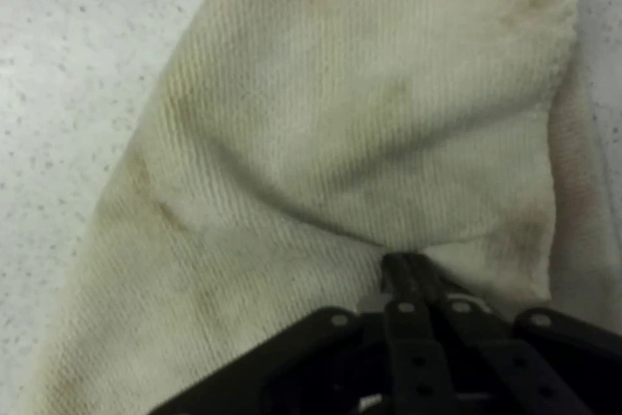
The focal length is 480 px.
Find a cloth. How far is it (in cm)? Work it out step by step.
Position in the image: (363, 129)
Endpoints: (86, 236), (599, 155)
Size in pixels = √((599 − 86)² + (236 − 155)²) = 519 px
Real size ≈ 17.3 cm
Depth = focal length × real size / size in pixels = 480 × 17.3 / 519 = 16.0 cm
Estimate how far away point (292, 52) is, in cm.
15.2
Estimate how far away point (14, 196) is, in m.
0.170
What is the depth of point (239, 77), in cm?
15.1
